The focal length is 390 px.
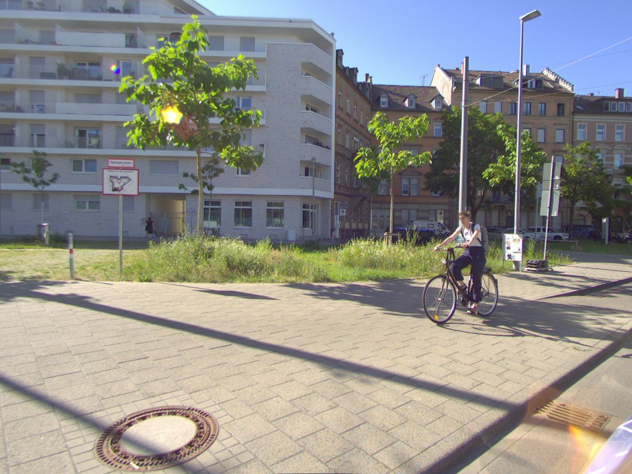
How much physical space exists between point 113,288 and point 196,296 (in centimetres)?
169

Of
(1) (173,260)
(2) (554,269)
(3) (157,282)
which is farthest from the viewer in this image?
(2) (554,269)

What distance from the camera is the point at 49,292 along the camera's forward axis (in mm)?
6955

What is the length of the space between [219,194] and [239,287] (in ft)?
90.9

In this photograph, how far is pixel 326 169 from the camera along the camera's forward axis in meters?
37.3

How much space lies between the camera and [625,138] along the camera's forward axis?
167ft

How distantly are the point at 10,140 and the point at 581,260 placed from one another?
1631 inches

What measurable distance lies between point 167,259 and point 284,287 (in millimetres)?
3034

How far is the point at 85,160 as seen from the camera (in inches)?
1338

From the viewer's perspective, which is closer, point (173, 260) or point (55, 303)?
point (55, 303)

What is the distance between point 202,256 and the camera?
1084 centimetres

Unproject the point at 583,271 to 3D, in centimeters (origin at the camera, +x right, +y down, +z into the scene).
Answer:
(943, 115, 1381)

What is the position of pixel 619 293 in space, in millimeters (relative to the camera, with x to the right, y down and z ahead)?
(7771, 1384, 10045)

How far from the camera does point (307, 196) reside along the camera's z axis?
118 feet

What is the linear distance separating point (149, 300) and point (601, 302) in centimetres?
881

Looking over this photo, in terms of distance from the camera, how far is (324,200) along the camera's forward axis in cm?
3781

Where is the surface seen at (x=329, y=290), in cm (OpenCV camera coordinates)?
(27, 105, 800)

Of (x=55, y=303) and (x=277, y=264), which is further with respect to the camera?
(x=277, y=264)

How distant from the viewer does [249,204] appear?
3473 cm

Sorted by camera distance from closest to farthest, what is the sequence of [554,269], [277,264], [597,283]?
1. [277,264]
2. [597,283]
3. [554,269]

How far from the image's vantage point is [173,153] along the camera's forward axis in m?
33.1

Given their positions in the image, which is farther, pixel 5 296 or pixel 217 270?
pixel 217 270

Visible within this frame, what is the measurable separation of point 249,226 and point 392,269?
81.2 ft
